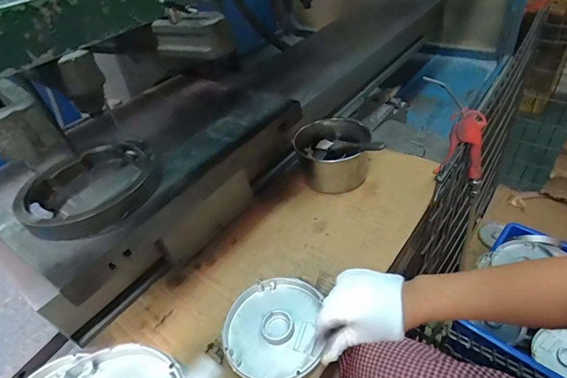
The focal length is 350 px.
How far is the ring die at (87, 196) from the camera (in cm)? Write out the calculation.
Endpoints: (24, 226), (155, 158)
Actual size ≈ 19.3 cm
Size in the image = √((155 − 24)² + (226 − 158)²) = 148 px
Distance from the camera = focal length × actual size ÷ size in the image = 350 × 19.3 ÷ 148 = 45.6 cm
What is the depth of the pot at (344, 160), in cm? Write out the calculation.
Endpoints: (292, 147), (385, 147)
Actual size ≈ 18.2 cm
Size in the image = 385 − 292 = 93 px
Distance from the camera = focal length × actual size ÷ size in the image = 350 × 18.2 ÷ 93 = 68.5 cm
